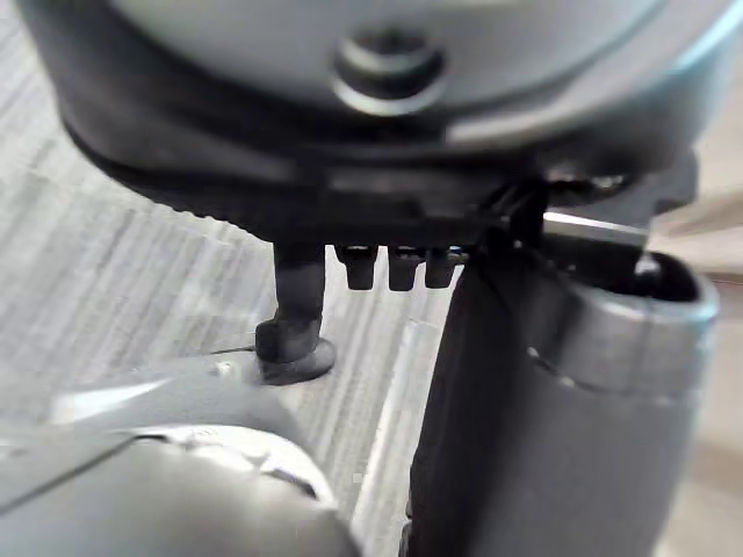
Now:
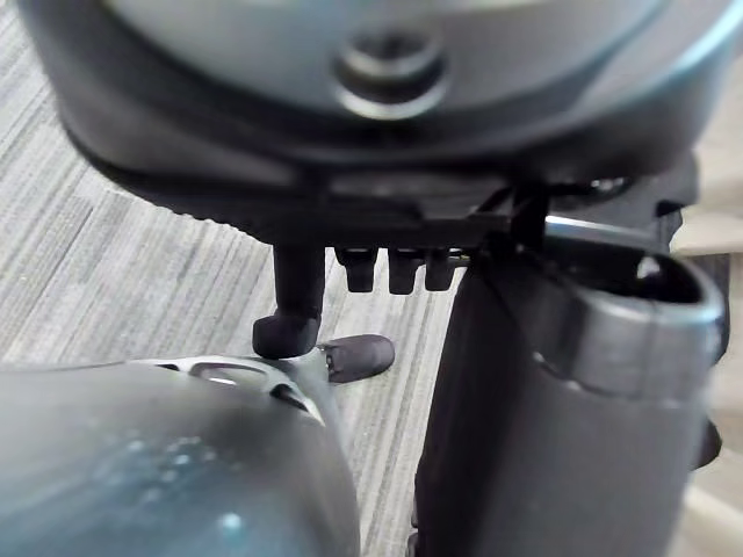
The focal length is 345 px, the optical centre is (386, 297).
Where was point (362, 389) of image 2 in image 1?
[295, 390]
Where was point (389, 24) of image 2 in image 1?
moved
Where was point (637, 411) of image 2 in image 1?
moved
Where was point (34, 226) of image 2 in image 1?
out of view
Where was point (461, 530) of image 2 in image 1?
on the gripper
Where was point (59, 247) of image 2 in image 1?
out of view
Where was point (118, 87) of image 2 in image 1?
on the gripper
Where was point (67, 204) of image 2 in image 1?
out of view
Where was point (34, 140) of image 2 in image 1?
out of view
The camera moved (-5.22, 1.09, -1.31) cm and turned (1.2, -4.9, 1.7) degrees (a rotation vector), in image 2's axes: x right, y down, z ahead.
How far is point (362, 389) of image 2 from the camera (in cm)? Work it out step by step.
Match in image 1: (295, 390)
Lens distortion: small
Corrected for the turn = (295, 390) rotated by (-1.2, 4.9, -1.7) degrees = (328, 398)
Parallax in x = 328 - 362 = -34 px
Pixels from centre = 328 - 386 = -58 px
Depth = (focal length * move right - pixels from centre * move ahead) / parallax = (345 * (-5.22) - (-58) * (-1.31)) / (-34) = (-1800.9 - 75.98) / (-34) = -1876.88 / (-34) = 55.2 cm
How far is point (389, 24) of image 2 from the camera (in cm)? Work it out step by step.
Match in image 1: it moved, so can't triangulate
Depth: about 3.9 cm
